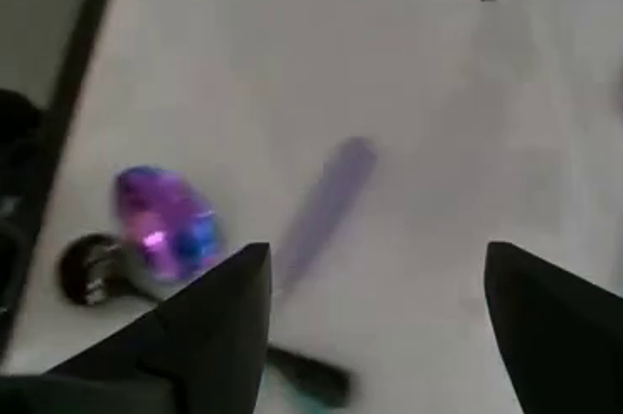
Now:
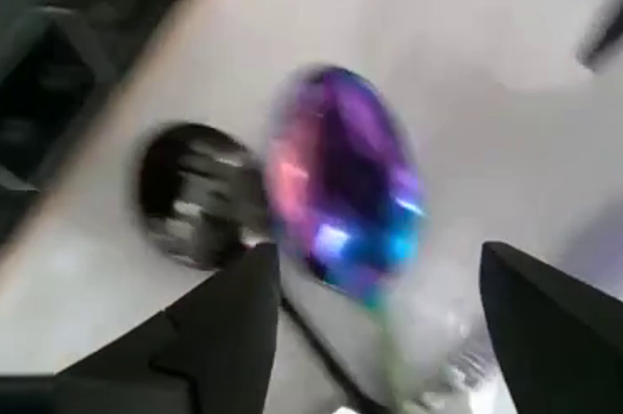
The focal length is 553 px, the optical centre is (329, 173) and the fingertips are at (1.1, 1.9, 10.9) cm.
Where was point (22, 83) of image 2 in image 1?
out of view
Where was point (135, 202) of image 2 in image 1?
[64, 294]
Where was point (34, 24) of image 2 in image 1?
out of view
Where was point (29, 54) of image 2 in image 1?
out of view
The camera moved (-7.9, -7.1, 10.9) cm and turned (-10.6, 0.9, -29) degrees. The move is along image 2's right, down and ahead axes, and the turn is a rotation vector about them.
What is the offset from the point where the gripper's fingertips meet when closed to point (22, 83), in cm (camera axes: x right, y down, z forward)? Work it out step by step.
Same point in image 1: out of view, so can't triangulate
Depth: about 13.3 cm
Right of the camera = (x - centre x) * depth / focal length = (22 - 329) * 13.3 / 553 = -7.4 cm
Down from the camera = (y - centre y) * depth / focal length = (83 - 173) * 13.3 / 553 = -2.2 cm
Offset = (right, down, depth) - fingertips = (-7.4, -2.2, 13.3) - (1.1, 1.9, 10.9) = (-8.5, -4.1, 2.4) cm
Would the fingertips close on that exact spot? no
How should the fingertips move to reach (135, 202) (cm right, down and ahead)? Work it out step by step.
Same point in image 1: (64, 294)
Lens distortion: small
With the camera's turn undone = (64, 294) rotated by (10.6, -0.9, 29) degrees = (53, 49)
Shift in y = 49 - 202 = -153 px
Pixels from centre = 49 - 173 = -124 px
Depth = (focal length * move down - pixels from centre * move ahead) / shift = (553 * (-7.1) - (-124) * 10.9) / (-153) = (-3926.3 - (-1351.6)) / (-153) = -2574.7 / (-153) = 16.8 cm
Right of the camera = (x - centre x) * depth / focal length = (135 - 329) * 16.8 / 553 = -5.9 cm
Down from the camera = (y - centre y) * depth / focal length = (202 - 173) * 16.8 / 553 = 0.9 cm
Offset = (right, down, depth) - fingertips = (-5.9, 0.9, 16.8) - (1.1, 1.9, 10.9) = (-7.0, -1.0, 5.9) cm
Would the fingertips close on that exact spot? no
